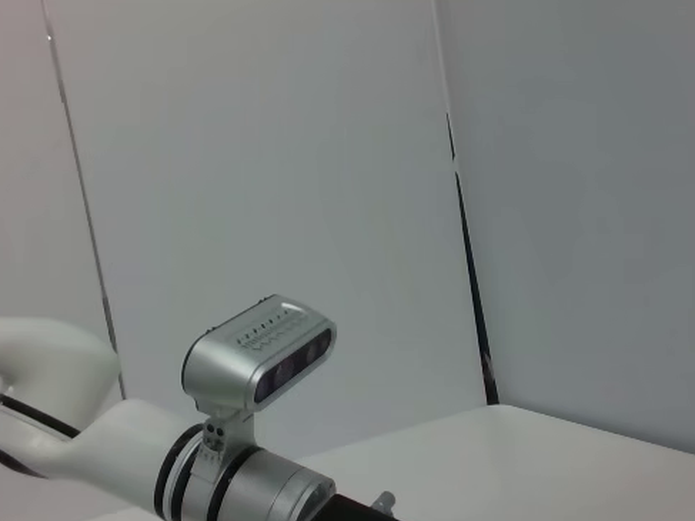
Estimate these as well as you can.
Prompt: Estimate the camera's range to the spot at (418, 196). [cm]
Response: I'd estimate 96.3 centimeters.

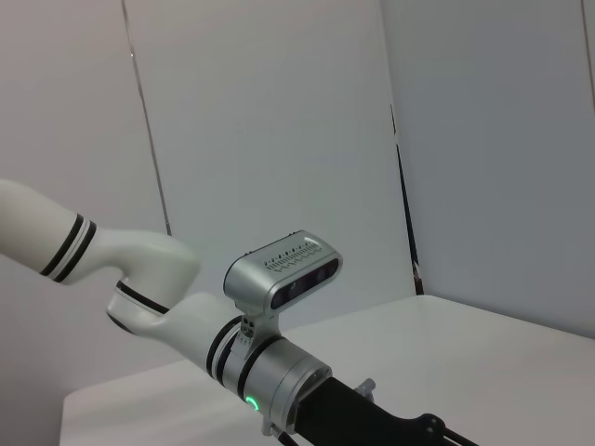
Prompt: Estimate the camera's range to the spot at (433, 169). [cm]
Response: I'd estimate 91.2 centimeters.

